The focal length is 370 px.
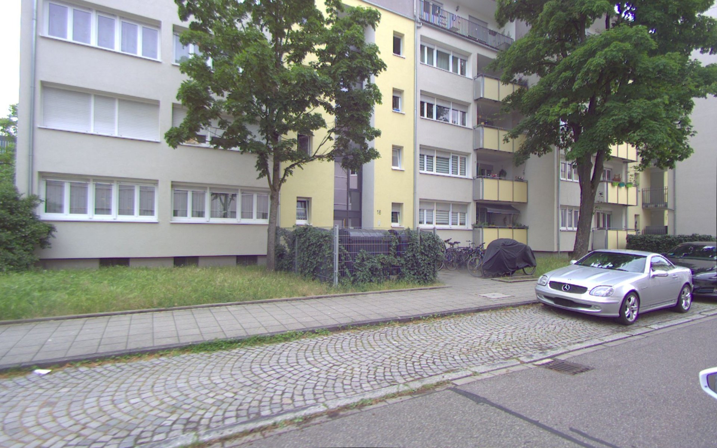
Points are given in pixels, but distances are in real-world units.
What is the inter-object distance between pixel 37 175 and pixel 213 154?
5285mm

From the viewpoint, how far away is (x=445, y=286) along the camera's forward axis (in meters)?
9.44

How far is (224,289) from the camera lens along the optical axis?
292 inches

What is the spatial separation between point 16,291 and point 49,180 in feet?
25.6

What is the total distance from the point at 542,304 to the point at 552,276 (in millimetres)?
827

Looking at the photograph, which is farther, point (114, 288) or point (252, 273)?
point (252, 273)

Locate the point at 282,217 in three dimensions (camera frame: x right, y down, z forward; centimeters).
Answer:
(-328, -37, 1540)

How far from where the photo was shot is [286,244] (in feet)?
43.3

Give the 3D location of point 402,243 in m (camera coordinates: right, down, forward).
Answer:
(1.12, 0.43, 9.89)

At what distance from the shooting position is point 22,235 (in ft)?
34.0

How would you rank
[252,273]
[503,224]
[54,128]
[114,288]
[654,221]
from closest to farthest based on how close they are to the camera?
[114,288]
[252,273]
[54,128]
[503,224]
[654,221]

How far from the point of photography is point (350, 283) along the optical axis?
8.78 metres

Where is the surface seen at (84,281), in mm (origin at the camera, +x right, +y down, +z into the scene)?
(-5131, 972, 6806)

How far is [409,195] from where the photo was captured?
738 inches

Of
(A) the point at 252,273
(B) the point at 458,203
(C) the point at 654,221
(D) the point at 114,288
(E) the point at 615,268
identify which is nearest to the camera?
(D) the point at 114,288

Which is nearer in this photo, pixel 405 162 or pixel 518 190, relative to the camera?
pixel 405 162

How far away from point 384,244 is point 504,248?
15.4 feet

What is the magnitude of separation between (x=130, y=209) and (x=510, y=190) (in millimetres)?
18975

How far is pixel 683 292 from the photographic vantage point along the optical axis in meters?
8.23

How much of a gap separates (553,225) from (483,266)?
11207 mm

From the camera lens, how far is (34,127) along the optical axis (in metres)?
11.4

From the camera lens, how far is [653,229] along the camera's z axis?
24.9 metres

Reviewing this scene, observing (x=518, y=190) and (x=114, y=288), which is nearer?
(x=114, y=288)
